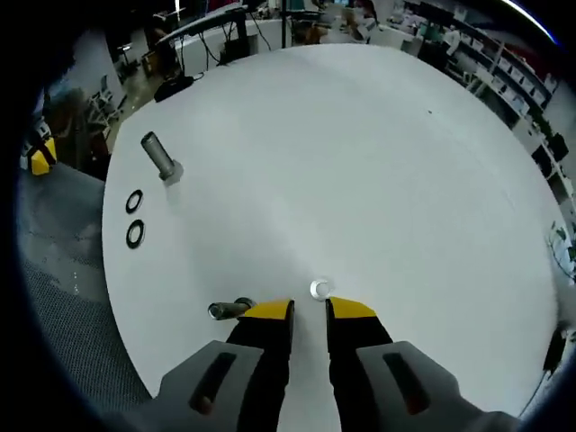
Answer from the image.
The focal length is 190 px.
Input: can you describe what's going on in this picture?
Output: a gripper with yellow-tipped fingers is held over a white table that has a few bits of metal hardware on it, including bolts and rings. behind it there's a cluttered indoor workspace with desks and shelves.
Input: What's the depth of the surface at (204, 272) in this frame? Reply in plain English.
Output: About 5.8 in from the camera.
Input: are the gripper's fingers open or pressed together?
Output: slightly open
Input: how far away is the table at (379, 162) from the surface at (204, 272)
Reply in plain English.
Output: Looks like 8.6 in.
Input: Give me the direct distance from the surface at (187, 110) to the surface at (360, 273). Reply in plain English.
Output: approx 15.0 in
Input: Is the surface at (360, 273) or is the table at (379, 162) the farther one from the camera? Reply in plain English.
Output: The table at (379, 162) is farther.
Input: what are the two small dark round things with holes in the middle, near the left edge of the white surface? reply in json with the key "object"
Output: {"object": "washers"}
